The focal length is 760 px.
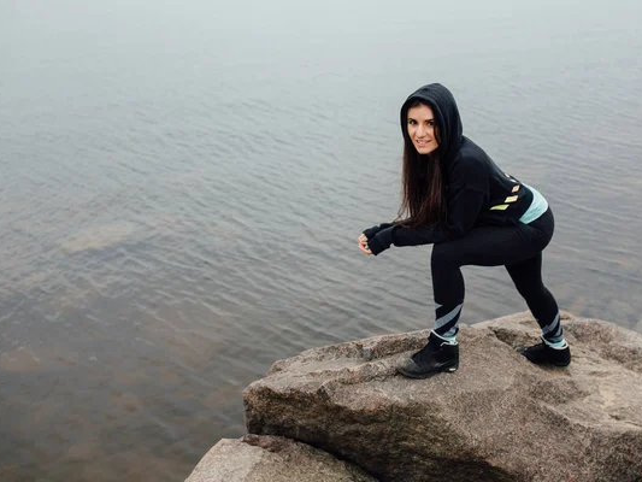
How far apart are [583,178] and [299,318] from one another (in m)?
7.89

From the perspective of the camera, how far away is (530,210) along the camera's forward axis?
16.2ft

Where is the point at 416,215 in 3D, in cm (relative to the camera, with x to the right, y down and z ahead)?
(61, -17, 491)

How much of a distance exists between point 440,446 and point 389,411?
14.3 inches

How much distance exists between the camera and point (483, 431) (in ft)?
14.8

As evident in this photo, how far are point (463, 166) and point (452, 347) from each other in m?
1.15

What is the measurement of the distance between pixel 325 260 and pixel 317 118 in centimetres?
939

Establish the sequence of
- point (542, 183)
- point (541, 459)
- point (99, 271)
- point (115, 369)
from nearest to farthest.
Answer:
point (541, 459)
point (115, 369)
point (99, 271)
point (542, 183)

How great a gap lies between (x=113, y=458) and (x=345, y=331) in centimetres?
334

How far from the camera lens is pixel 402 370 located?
479cm

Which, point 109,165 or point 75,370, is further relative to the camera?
point 109,165

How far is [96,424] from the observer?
25.9 feet

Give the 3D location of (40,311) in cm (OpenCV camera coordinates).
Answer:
(-382, 96, 1048)

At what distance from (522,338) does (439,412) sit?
170cm

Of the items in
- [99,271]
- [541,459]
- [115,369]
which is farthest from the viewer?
[99,271]

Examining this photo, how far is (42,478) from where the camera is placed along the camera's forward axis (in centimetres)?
714

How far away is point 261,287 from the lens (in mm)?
10859

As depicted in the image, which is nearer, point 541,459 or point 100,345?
point 541,459

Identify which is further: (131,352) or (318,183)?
(318,183)

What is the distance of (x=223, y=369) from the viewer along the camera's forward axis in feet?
28.9

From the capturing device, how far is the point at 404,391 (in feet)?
15.1

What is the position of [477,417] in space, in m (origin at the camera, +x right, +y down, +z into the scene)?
(0.94, 1.05, 4.55)

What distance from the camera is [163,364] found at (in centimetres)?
897
